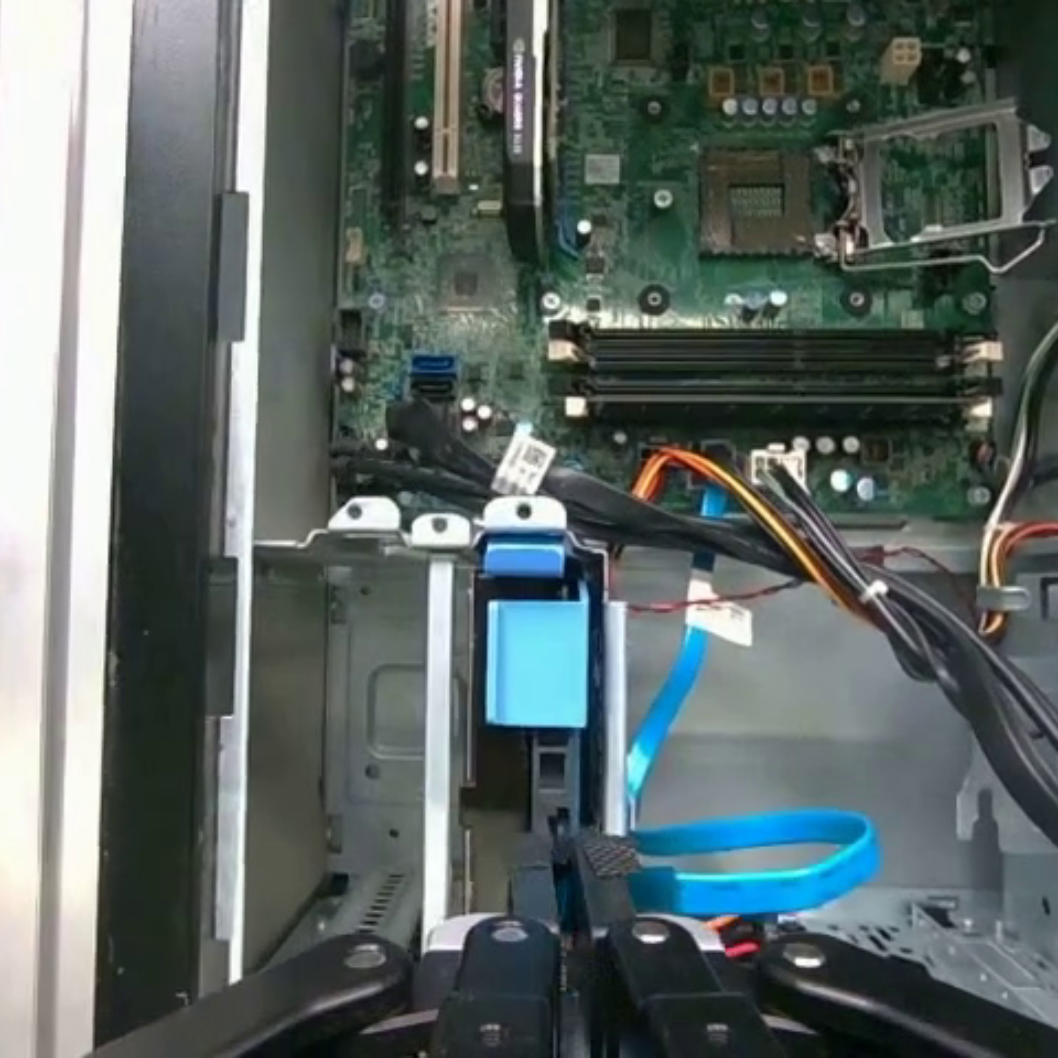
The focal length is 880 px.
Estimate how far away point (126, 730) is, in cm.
17.0
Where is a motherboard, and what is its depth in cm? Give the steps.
Location: (605, 214)
Edges: (340, 261), (981, 261)
Size in pixels = 981 - 340 = 641 px
True size ≈ 23.7 cm
Depth = focal length × true size / size in pixels = 880 × 23.7 / 641 = 32.5 cm
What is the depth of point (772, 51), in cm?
33.1
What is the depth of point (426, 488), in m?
0.276
